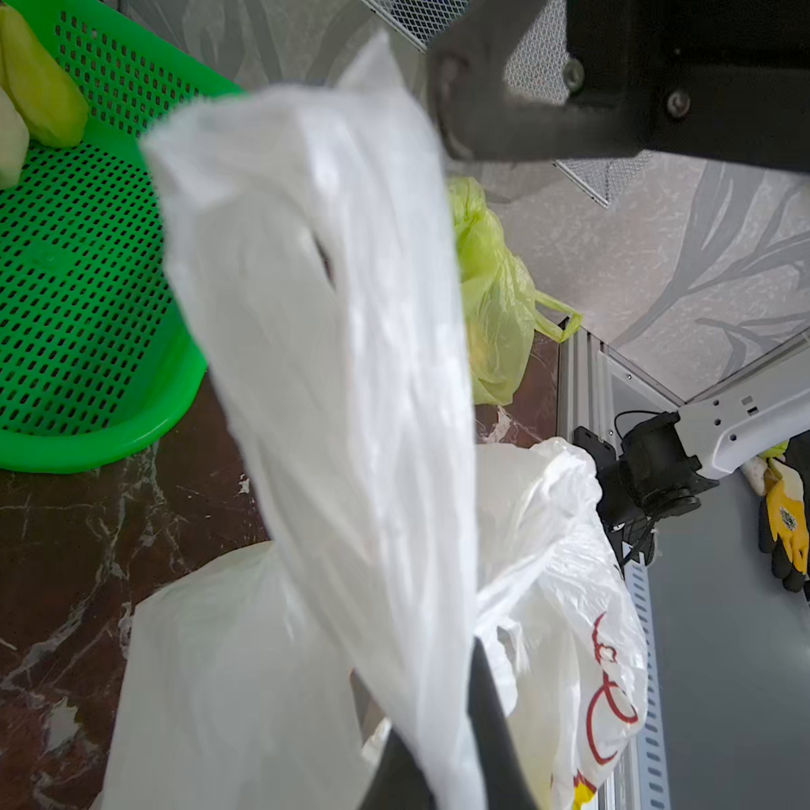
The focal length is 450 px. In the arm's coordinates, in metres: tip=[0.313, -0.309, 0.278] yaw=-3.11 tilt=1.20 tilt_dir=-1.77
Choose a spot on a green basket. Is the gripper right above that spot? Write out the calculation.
Green basket: at (19, 358)
Where the gripper would land: (234, 743)
Gap right in the image ~ -0.196 m
Gap up in the image ~ 0.196 m
Image right, in the arm's axes = (cos(yaw), sin(yaw)) = (cos(-3.11), sin(-3.11)) = (-1.000, -0.032)
Image up, in the arm's axes = (-sin(yaw), cos(yaw)) = (0.032, -1.000)
Move = gap right * image right + gap up * image up = -0.196 * (-1.000, -0.032) + 0.196 * (0.032, -1.000) = (0.202, -0.190) m
Target = tip + move = (0.313, -0.309) + (0.202, -0.190) = (0.515, -0.499) m
Distance to move = sqrt(0.202**2 + (-0.190)**2) = 0.277 m
Lined up (within 0.02 m)? 0.277 >= 0.02, so no
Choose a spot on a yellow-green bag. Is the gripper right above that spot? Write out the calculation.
Yellow-green bag: at (501, 296)
Where the gripper would land: (234, 743)
Gap right in the image ~ 0.130 m
Gap up in the image ~ 0.324 m
Image right, in the arm's axes = (cos(yaw), sin(yaw)) = (cos(-3.11), sin(-3.11)) = (-1.000, -0.032)
Image up, in the arm's axes = (-sin(yaw), cos(yaw)) = (0.032, -1.000)
Move = gap right * image right + gap up * image up = 0.130 * (-1.000, -0.032) + 0.324 * (0.032, -1.000) = (-0.120, -0.328) m
Target = tip + move = (0.313, -0.309) + (-0.120, -0.328) = (0.193, -0.637) m
Distance to move = sqrt((-0.120)**2 + (-0.328)**2) = 0.349 m
Lined up (within 0.02 m)? 0.349 >= 0.02, so no
